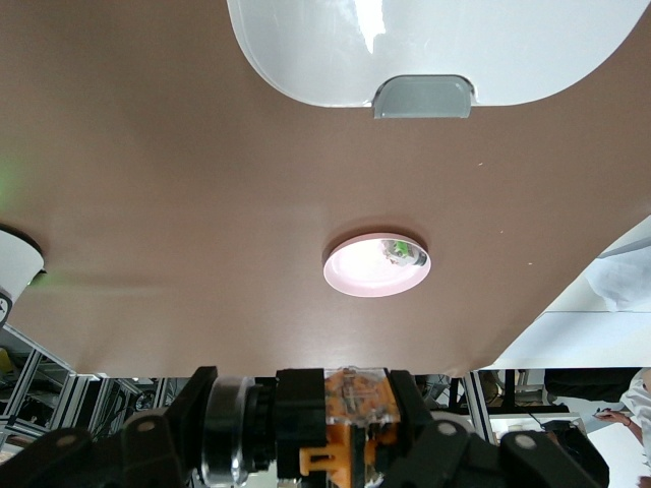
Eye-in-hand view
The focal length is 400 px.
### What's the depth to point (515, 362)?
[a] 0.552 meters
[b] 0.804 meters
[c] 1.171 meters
c

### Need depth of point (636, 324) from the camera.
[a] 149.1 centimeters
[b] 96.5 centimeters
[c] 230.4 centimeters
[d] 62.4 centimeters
b

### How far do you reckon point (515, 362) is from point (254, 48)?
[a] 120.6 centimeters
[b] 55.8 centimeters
a

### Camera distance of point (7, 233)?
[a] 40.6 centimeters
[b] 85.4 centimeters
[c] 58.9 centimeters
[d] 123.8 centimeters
c

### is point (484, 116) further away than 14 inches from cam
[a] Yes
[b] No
a

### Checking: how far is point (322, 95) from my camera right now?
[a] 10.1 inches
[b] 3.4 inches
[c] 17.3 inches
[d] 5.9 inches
a

